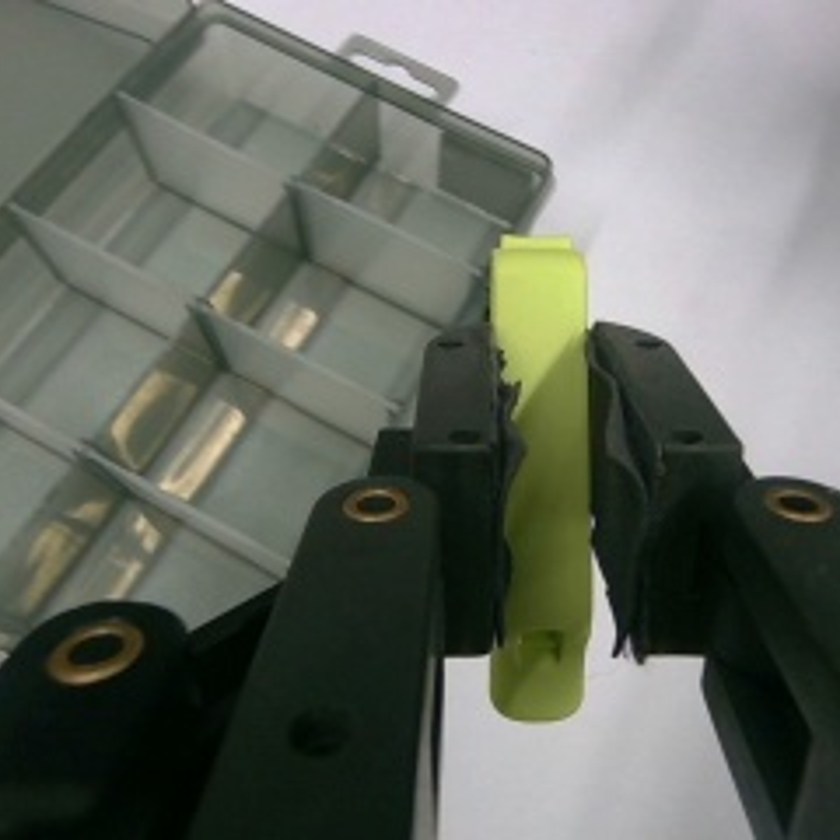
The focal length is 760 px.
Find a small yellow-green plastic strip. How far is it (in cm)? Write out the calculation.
Pixel: (537, 274)
Endpoints: (540, 239), (540, 719)
Size in the image = 719 − 239 = 480 px
Physical size ≈ 6.1 cm
Distance = focal length × physical size / size in the image = 760 × 6.1 / 480 = 9.7 cm
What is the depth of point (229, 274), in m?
0.218
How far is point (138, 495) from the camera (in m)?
0.225
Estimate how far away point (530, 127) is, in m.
0.298
